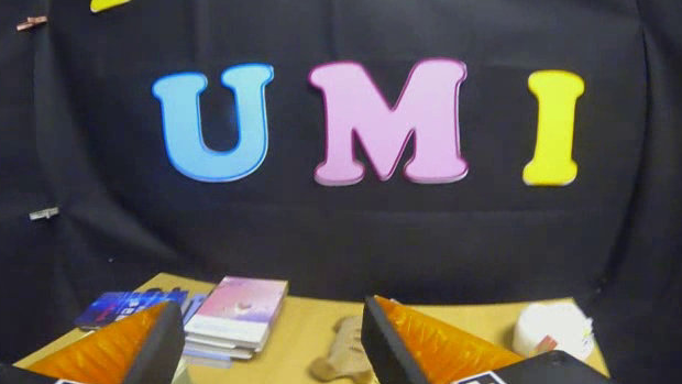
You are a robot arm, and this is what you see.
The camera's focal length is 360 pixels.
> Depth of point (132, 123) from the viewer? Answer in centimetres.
89.1 cm or so.
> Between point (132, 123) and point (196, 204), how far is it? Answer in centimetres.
Looks like 33.1 cm.
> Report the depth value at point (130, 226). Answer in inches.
Its depth is about 40.4 in.
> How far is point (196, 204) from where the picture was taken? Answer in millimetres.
Around 945 mm.
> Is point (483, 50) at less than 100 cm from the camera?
yes
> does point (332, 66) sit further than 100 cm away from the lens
no
